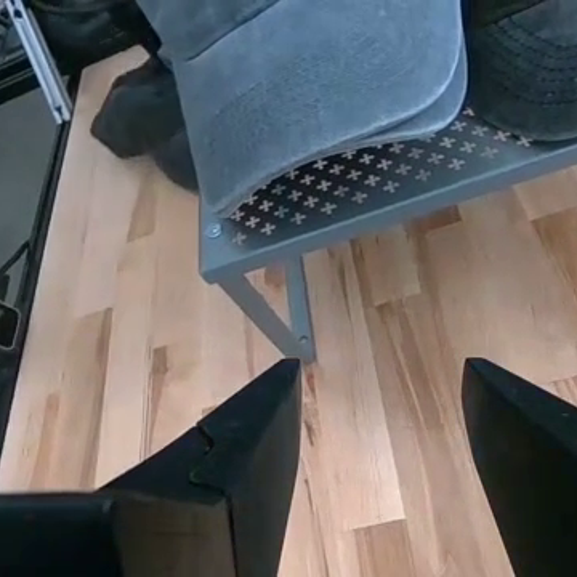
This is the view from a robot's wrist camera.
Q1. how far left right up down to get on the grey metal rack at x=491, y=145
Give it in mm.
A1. Needs 60 mm to the right and 34 mm up to point at the grey metal rack at x=491, y=145.

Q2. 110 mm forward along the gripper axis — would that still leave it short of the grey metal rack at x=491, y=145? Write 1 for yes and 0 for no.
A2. 1

